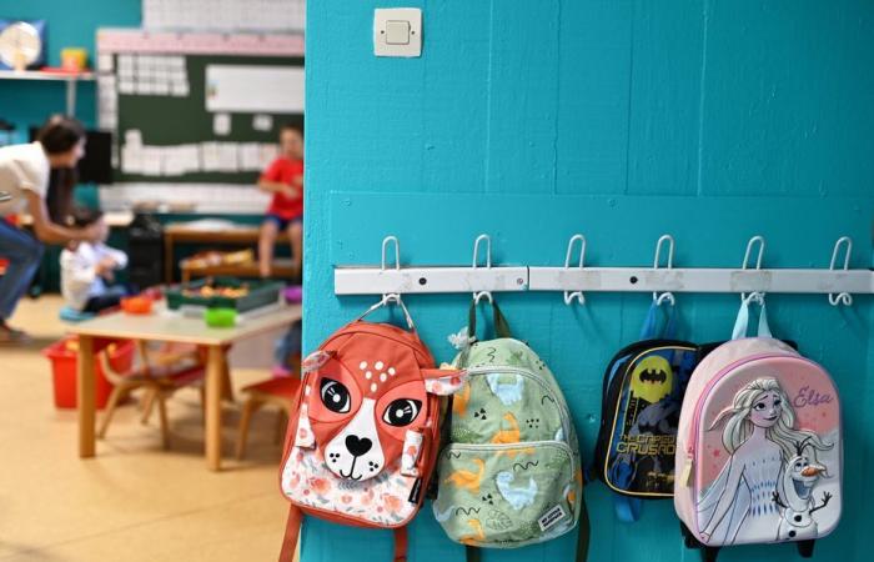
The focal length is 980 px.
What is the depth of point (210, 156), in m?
7.656
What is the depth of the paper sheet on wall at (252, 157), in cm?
763.3
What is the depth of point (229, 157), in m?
7.652
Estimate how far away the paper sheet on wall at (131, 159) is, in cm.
765.2
